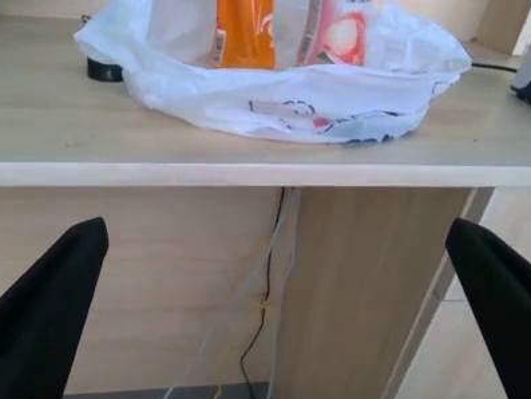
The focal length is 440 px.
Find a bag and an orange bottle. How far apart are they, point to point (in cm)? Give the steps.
Bag: pixel (333, 102), depth ~ 34.1 cm
Orange bottle: pixel (244, 48), depth ~ 42.5 cm
Difference in the image plane ~ 10.8 cm
Depth difference = 42.5 - 34.1 = 8.4 cm
Total distance = sqrt(difference in the image plane**2 + depth difference**2) = sqrt(10.8**2 + 8.4**2) = 13.7 cm
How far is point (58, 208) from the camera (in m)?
0.847
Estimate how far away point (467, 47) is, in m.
0.691
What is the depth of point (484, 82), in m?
0.523
